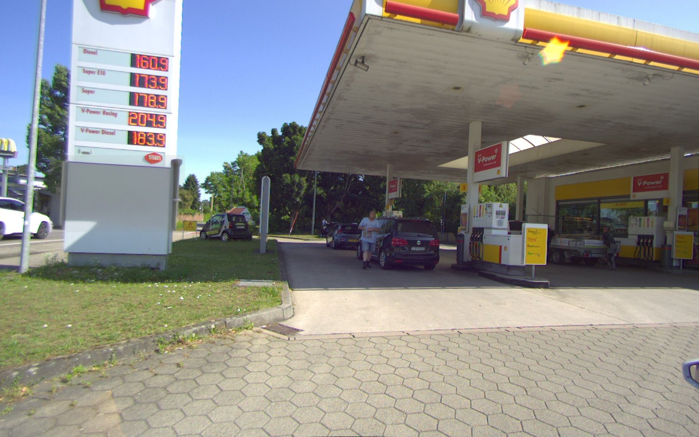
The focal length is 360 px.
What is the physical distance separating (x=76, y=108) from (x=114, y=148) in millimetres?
1019

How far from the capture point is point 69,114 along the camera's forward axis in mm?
7500

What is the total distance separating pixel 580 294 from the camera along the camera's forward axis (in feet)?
25.5

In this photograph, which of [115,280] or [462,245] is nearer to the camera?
[115,280]

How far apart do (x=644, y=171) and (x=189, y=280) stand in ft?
57.7

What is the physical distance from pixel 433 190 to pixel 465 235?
25952mm

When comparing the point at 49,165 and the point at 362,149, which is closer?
the point at 362,149

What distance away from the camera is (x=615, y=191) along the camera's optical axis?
17.4 meters

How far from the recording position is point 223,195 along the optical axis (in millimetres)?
52938

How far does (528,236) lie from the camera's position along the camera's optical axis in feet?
29.6

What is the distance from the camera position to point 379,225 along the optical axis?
11522mm

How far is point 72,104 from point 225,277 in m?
4.79

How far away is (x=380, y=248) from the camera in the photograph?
11.1m

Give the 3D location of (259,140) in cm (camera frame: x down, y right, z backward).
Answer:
(-832, -991, -3838)

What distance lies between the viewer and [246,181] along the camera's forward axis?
56.6 metres

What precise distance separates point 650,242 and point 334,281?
544 inches

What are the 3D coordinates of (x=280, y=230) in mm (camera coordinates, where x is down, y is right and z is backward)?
(974, -7868, -39209)

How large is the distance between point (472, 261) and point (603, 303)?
4.35 meters

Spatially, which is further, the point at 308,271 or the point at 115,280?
the point at 308,271

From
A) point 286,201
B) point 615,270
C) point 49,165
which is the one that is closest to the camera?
point 615,270

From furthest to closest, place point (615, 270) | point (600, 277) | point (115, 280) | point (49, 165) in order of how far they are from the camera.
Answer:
point (49, 165)
point (615, 270)
point (600, 277)
point (115, 280)

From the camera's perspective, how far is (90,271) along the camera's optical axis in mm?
7161

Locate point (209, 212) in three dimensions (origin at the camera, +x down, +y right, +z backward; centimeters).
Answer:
(-42, -719, -1800)
